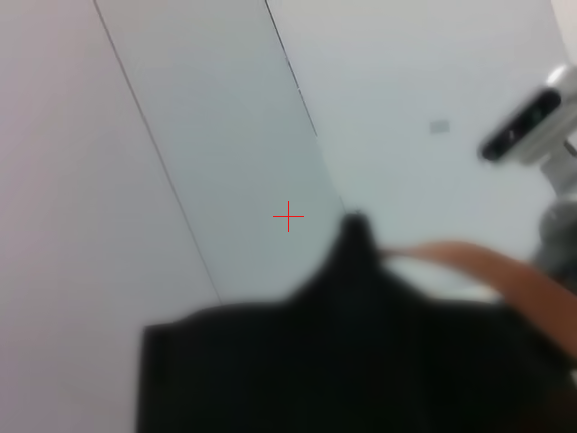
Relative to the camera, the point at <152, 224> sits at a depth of 58.7 centimeters.
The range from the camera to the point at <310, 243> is 85.7 centimeters.
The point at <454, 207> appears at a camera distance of 90.1 centimeters.
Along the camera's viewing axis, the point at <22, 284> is 45.7 centimeters out.
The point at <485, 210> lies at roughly 88.7 centimeters from the camera.
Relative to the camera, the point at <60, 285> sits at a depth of 48.4 centimeters.
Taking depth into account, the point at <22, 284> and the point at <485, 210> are 69.3 centimeters apart.
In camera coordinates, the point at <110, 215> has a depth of 54.5 centimeters.
